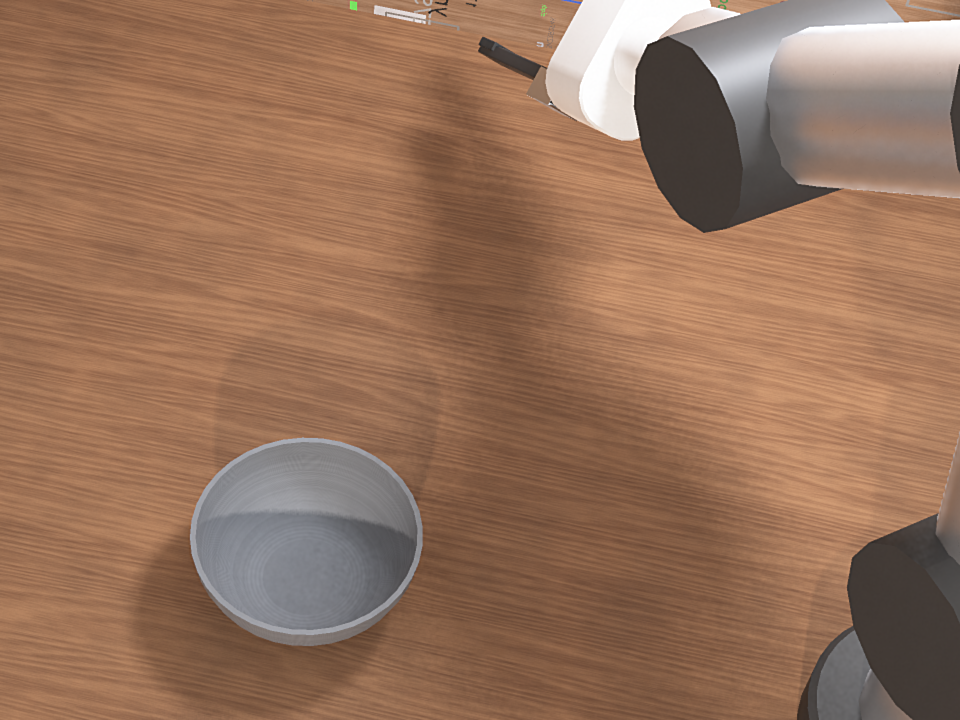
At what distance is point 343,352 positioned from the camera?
1.14m

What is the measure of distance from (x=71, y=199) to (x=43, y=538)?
10.33 inches

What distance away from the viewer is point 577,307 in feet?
3.85

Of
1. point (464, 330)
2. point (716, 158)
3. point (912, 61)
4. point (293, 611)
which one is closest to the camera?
point (912, 61)

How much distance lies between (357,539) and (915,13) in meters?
0.54

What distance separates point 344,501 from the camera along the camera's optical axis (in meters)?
1.05

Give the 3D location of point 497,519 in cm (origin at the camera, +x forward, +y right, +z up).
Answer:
(107.0, 1.0, -9.4)

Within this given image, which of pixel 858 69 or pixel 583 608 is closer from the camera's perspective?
pixel 858 69

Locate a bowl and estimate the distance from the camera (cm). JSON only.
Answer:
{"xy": [306, 540], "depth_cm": 104.5}

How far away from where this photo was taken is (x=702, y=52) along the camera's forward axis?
84.5 cm

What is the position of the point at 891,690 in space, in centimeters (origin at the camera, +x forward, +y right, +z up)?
(89.2, 20.2, -16.3)

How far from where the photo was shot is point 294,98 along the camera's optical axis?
127.0 cm

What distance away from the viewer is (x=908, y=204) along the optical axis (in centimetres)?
125.6

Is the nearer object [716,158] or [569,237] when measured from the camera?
[716,158]

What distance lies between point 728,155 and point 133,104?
545 mm

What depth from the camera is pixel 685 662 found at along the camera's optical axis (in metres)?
1.02

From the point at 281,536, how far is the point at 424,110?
0.37 meters

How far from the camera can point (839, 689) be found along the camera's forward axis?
3.214ft
